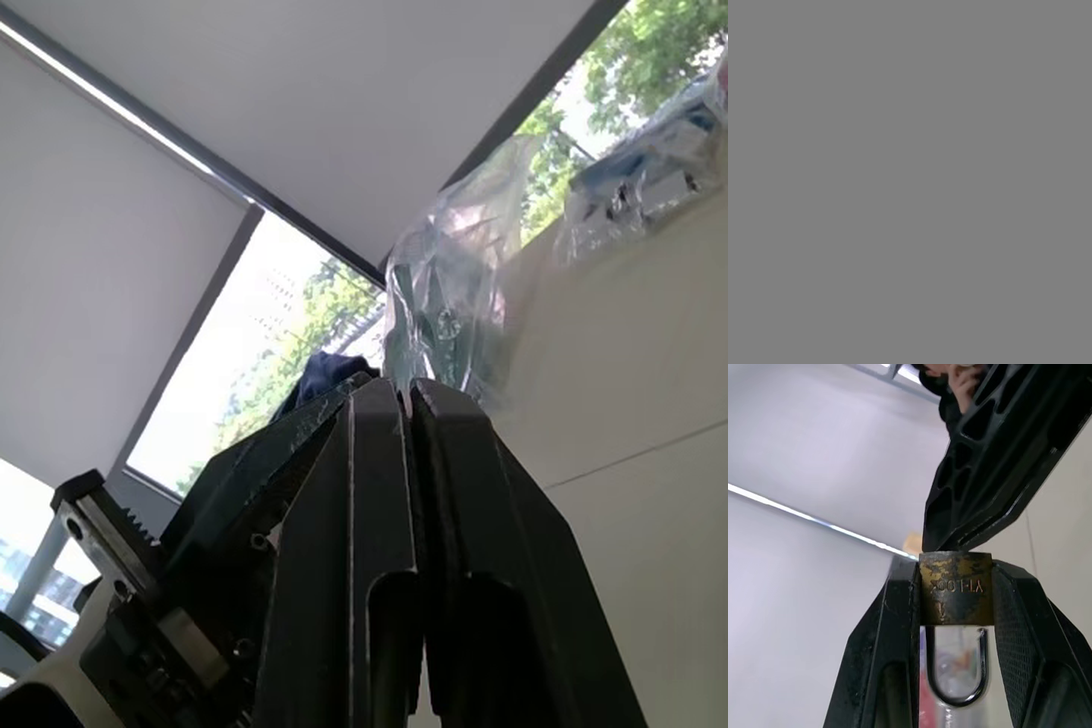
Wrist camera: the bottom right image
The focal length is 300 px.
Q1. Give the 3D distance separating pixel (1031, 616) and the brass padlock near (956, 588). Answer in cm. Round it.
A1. Looks like 3 cm.

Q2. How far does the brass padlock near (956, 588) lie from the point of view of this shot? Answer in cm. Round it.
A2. Roughly 9 cm.

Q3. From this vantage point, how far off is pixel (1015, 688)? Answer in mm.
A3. 68 mm or so.

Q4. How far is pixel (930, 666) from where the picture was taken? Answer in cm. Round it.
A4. The camera is 11 cm from pixel (930, 666).

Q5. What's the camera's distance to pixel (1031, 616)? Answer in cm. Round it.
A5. 6 cm or so.

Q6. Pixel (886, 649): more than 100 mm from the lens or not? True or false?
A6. false

